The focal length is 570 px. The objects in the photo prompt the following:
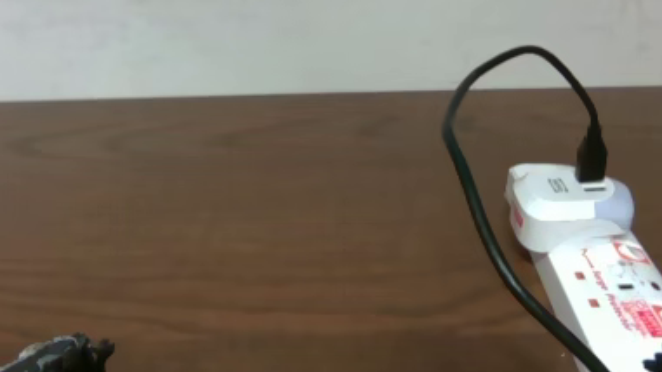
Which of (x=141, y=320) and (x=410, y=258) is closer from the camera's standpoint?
(x=141, y=320)

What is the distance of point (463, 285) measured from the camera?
13.58 inches

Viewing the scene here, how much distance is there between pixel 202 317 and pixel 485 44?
1.282ft

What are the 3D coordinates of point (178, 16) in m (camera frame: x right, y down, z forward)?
(-0.149, -0.166, 0.562)

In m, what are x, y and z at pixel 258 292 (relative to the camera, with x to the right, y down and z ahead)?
(-0.044, 0.066, 0.353)

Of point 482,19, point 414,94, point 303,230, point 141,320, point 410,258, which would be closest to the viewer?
point 141,320

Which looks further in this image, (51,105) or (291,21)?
(51,105)

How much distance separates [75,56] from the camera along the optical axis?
592 mm

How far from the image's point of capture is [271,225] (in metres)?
0.410

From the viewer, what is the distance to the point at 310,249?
385 mm

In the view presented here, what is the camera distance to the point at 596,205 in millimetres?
331

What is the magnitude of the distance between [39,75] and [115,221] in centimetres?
27.0

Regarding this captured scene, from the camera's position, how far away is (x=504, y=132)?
1.668 ft

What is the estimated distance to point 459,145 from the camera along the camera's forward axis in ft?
1.621

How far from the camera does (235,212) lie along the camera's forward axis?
0.426 m

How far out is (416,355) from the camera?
0.304m

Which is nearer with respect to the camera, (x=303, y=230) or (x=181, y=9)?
(x=303, y=230)

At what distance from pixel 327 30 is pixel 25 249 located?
1.073 feet

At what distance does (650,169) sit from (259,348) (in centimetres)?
34.7

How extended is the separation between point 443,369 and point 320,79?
1.207 ft

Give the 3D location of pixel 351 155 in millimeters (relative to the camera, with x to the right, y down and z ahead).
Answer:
(19, -26, 489)

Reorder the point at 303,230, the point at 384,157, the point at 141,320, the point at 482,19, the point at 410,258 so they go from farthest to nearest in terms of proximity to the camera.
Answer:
the point at 482,19 > the point at 384,157 > the point at 303,230 > the point at 410,258 > the point at 141,320

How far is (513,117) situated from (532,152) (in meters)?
0.071
